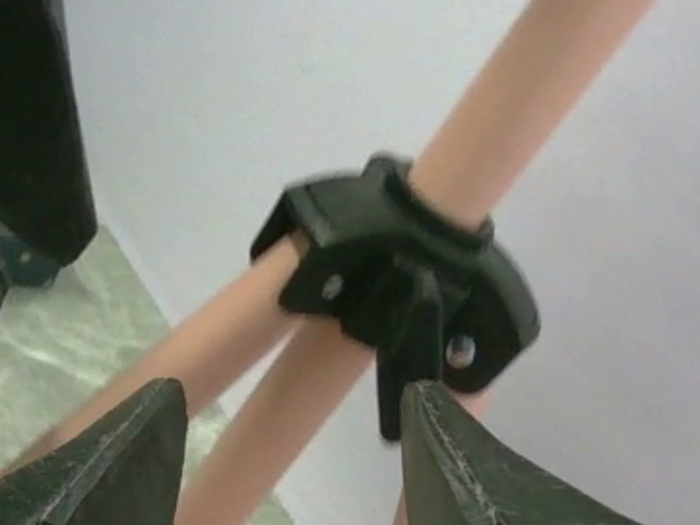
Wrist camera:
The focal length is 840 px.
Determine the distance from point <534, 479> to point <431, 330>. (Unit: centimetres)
7.5 cm.

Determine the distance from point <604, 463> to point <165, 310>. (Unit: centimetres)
35.0 cm.

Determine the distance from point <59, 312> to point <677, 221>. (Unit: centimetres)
39.2 cm.

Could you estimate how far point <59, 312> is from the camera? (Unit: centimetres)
56.6 cm.

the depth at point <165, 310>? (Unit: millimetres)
641 mm.

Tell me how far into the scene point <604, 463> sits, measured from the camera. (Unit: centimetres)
42.9 cm.

